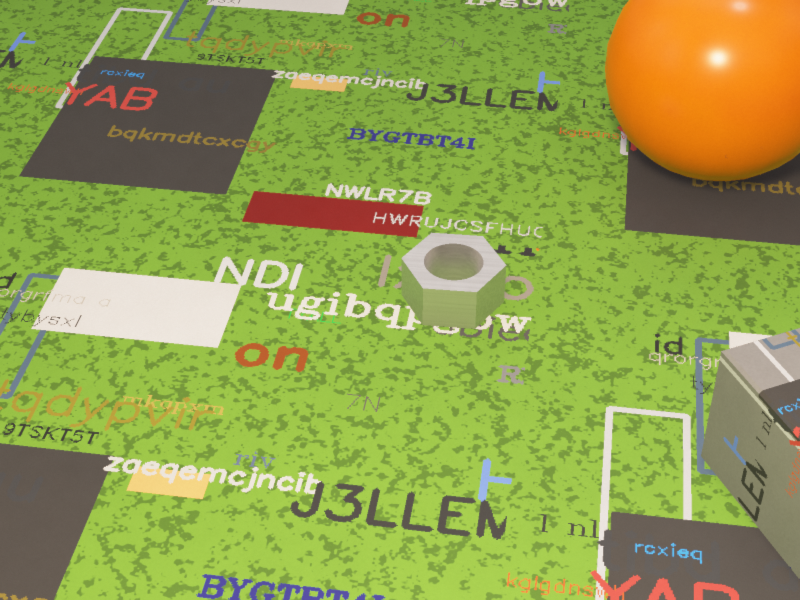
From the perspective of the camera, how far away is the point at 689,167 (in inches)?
16.96

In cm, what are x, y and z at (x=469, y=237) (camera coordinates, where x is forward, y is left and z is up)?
(40.6, -2.0, 1.8)

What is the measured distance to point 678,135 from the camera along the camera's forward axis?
1.378ft

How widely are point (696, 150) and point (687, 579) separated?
147mm

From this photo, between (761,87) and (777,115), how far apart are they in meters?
0.011

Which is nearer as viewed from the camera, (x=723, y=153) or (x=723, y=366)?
(x=723, y=366)

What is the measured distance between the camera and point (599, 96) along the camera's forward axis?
0.491 meters

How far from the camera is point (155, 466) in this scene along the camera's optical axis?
0.355m

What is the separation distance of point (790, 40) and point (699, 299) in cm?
8.0

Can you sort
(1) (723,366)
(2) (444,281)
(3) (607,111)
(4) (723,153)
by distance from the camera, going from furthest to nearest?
1. (3) (607,111)
2. (4) (723,153)
3. (2) (444,281)
4. (1) (723,366)

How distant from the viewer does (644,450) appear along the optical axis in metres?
0.359

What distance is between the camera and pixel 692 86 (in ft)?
1.346

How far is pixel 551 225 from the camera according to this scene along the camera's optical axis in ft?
1.421

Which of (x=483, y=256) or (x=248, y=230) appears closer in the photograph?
(x=483, y=256)

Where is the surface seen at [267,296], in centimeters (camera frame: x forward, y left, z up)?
(40.7, 3.8, 0.1)

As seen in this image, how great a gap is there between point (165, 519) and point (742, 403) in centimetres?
14.0

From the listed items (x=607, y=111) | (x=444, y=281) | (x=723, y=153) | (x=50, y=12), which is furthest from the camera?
(x=50, y=12)

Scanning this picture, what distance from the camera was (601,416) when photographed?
14.51 inches

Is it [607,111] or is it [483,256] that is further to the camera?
[607,111]

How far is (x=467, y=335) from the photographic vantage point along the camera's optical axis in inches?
15.49

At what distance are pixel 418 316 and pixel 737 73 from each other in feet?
0.380

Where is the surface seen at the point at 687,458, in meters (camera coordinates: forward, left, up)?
(0.357, -0.073, -0.040)

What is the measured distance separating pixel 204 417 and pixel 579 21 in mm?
244
